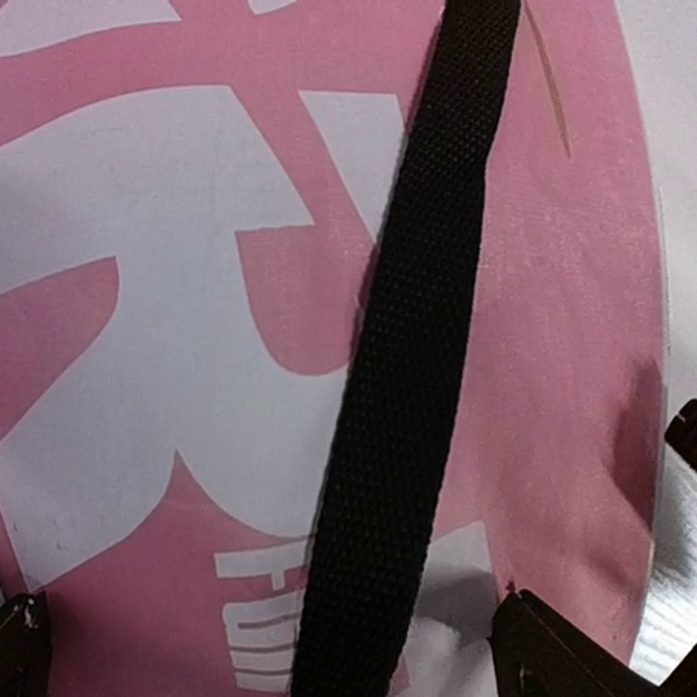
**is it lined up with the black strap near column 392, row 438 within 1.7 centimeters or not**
No.

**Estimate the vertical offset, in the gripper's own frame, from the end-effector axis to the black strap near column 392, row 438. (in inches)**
1.1 inches up.

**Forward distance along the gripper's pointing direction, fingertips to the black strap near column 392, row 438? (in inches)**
1.0 inches.

